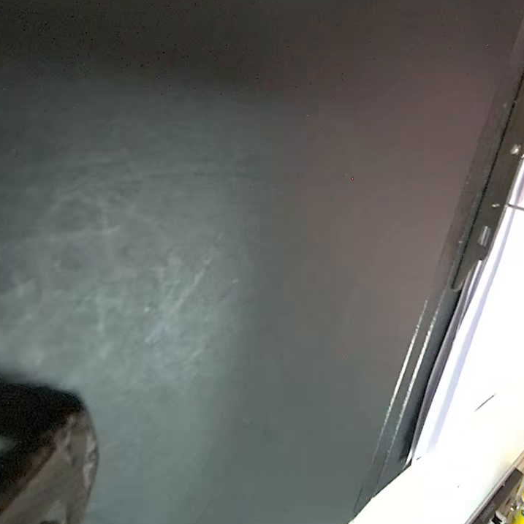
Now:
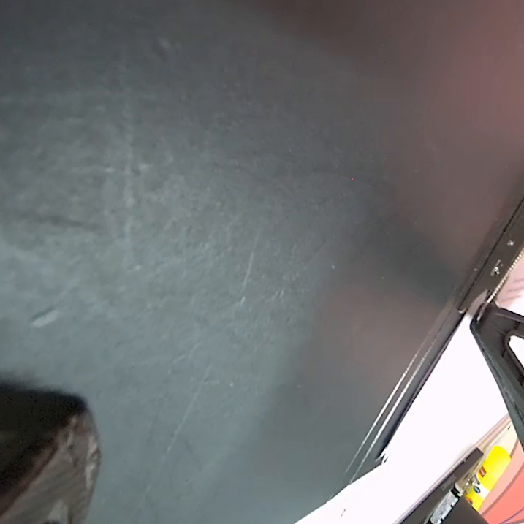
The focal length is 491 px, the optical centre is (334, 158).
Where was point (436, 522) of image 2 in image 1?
out of view
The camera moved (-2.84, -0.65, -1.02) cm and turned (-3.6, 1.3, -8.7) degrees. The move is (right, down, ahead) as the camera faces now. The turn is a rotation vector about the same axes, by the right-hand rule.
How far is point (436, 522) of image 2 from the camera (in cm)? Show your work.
Same point in image 1: out of view, so can't triangulate
Estimated depth ~ 49.2 cm
